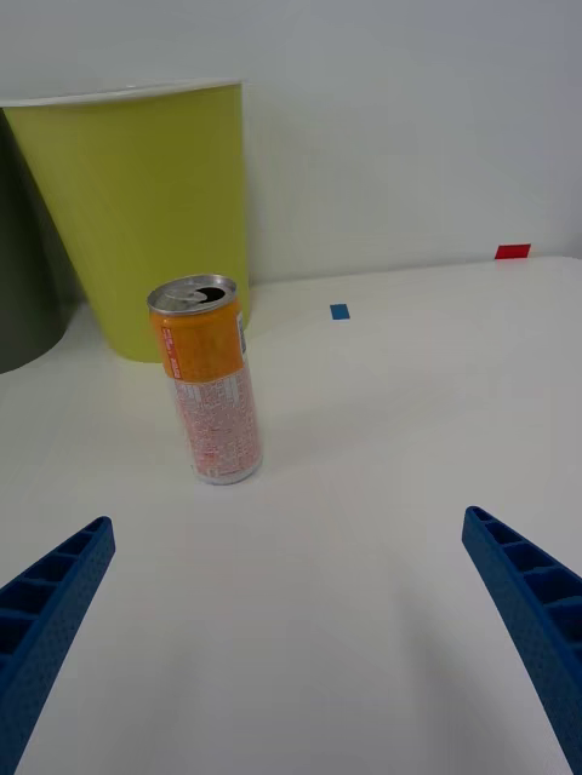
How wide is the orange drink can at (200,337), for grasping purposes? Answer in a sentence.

I'd estimate 0.046m.

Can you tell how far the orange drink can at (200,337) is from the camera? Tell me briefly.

Around 0.257m.

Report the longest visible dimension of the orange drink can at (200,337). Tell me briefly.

Maybe 0.136m.

